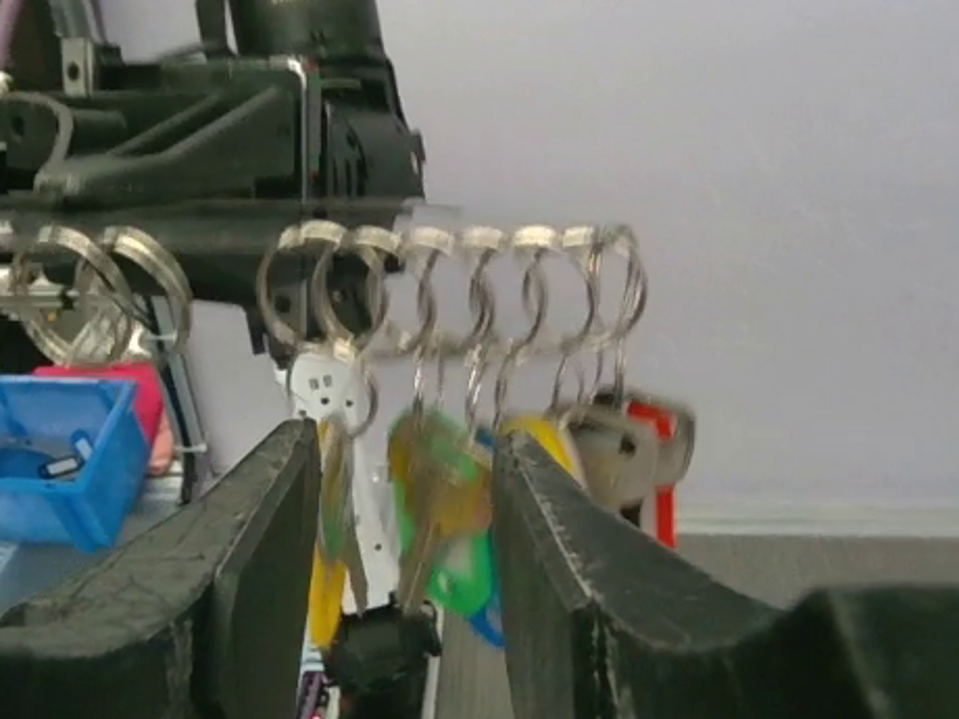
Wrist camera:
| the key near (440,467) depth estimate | 15 cm |
